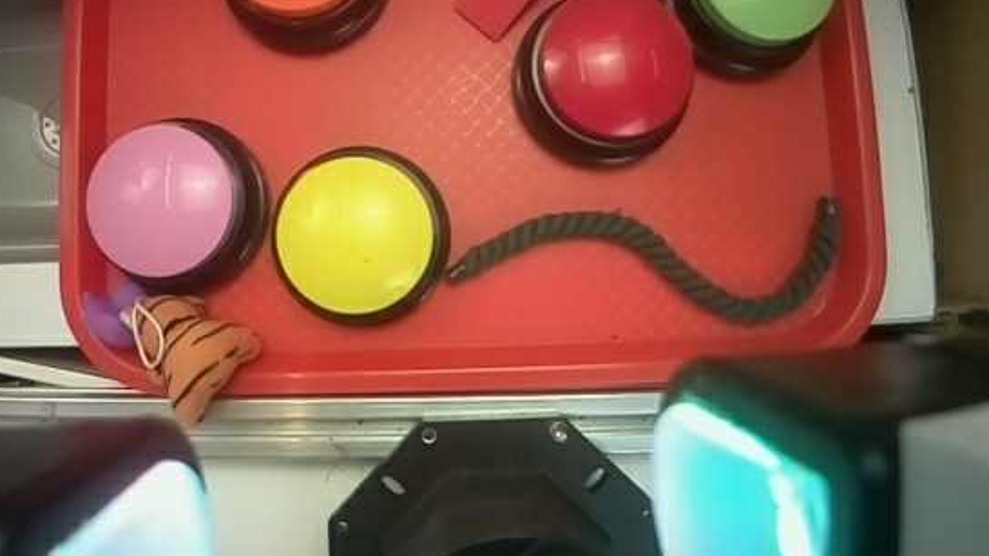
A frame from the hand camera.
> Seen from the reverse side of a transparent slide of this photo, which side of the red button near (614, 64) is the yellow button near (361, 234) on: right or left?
right
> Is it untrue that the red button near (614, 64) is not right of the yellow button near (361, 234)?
yes
